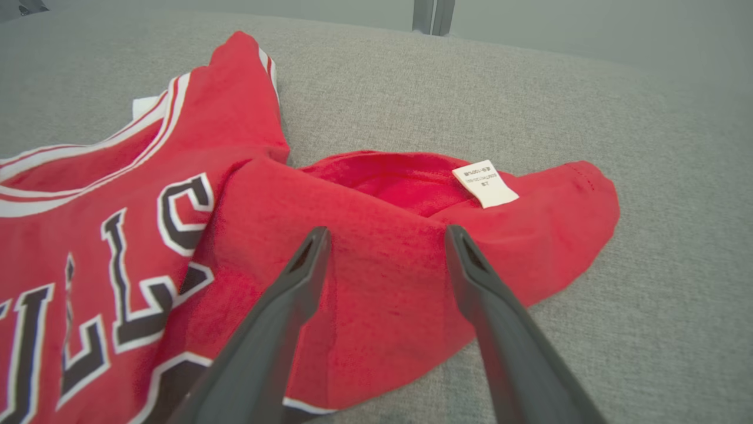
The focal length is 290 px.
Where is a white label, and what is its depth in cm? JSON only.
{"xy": [477, 175], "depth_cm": 16.7}
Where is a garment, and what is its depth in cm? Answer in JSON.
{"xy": [173, 209], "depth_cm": 10.9}
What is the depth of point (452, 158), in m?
0.173
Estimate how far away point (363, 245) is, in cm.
11.4
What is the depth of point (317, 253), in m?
0.093
